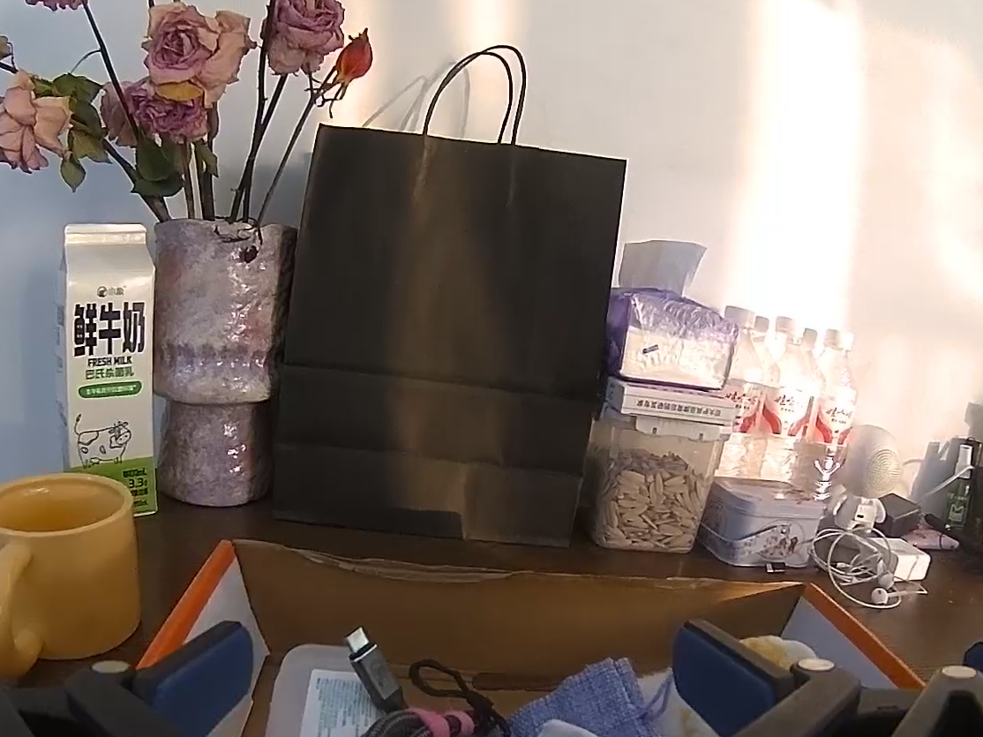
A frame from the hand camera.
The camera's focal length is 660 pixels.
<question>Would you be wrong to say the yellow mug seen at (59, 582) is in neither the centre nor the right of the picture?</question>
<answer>No</answer>
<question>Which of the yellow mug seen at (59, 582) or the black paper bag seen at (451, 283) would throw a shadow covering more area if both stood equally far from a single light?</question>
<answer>The black paper bag</answer>
